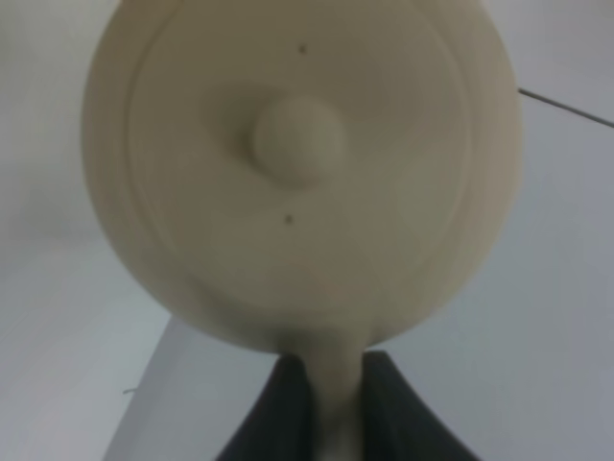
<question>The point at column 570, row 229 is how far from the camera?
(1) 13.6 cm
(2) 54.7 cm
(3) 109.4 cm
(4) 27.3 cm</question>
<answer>(4) 27.3 cm</answer>
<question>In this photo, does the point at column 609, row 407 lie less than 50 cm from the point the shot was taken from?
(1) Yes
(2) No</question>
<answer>(1) Yes</answer>
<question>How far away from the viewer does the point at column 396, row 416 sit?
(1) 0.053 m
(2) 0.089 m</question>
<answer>(2) 0.089 m</answer>
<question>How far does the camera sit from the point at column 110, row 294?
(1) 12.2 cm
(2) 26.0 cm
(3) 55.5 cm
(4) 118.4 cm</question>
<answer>(2) 26.0 cm</answer>
